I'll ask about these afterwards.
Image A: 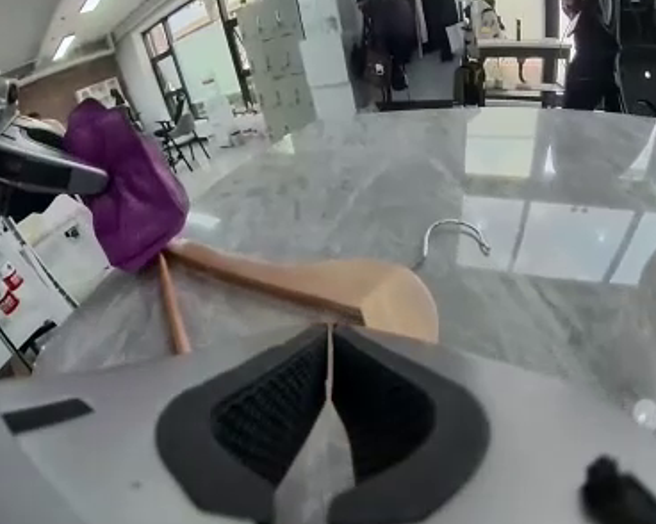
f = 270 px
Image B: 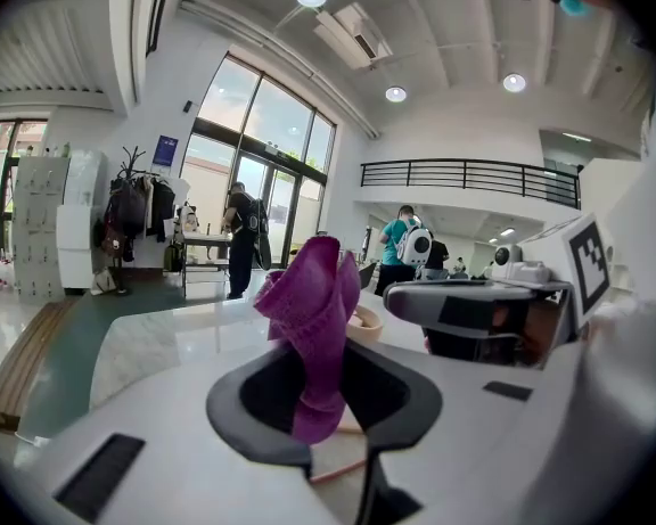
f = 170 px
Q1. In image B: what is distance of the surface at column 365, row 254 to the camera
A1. 692.7 cm.

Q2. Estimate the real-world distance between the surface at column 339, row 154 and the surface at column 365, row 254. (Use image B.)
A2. 389.9 cm.

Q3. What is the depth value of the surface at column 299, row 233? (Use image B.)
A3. 450.8 cm.

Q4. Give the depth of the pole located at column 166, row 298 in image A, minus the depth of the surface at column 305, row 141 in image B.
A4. -367.9 cm.

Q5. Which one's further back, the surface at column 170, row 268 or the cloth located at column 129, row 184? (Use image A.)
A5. The surface at column 170, row 268.

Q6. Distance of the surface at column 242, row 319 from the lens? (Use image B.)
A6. 51.1 cm.

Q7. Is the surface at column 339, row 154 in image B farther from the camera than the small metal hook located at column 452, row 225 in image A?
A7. Yes.

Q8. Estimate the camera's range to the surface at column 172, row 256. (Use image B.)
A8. 200.3 cm.

